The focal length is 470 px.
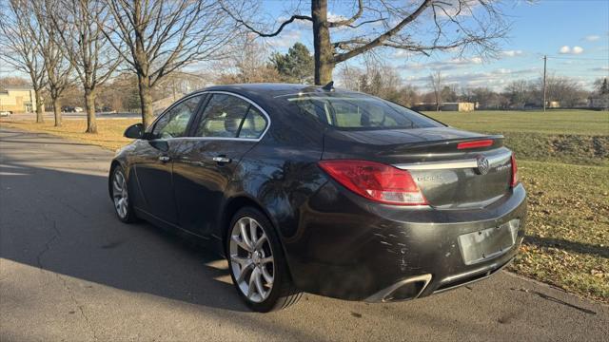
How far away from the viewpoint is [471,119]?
58.1m

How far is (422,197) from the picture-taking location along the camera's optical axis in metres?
2.75

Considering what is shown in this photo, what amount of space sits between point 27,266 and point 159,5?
42.3 ft

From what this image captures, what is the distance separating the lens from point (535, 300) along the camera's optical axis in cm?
354

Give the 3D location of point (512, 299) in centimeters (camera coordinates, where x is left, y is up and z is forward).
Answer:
(-156, -97, 356)

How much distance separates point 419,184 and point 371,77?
1542cm

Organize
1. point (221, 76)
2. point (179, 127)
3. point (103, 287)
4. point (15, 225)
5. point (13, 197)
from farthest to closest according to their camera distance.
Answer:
1. point (221, 76)
2. point (13, 197)
3. point (15, 225)
4. point (179, 127)
5. point (103, 287)

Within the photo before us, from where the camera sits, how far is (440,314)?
3314 millimetres

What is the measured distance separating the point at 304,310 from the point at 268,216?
782mm

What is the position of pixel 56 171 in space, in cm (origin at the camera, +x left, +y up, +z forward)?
(524, -1, 1002)

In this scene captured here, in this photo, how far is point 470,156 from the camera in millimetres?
3002

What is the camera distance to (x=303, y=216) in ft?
9.52

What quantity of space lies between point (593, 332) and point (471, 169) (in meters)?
1.34

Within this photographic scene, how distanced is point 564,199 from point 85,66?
24262 millimetres

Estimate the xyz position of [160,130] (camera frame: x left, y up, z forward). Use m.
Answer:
(1.52, 0.43, 4.99)

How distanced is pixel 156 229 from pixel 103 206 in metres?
1.63

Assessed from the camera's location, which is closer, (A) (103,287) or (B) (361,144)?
(B) (361,144)

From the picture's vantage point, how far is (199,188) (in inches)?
155

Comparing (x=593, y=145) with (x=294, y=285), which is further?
(x=593, y=145)

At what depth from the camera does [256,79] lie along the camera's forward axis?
124 feet

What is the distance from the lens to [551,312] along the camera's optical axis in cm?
335

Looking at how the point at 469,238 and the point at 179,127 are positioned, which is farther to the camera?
the point at 179,127

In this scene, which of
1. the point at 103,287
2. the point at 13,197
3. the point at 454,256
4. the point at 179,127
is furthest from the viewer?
the point at 13,197
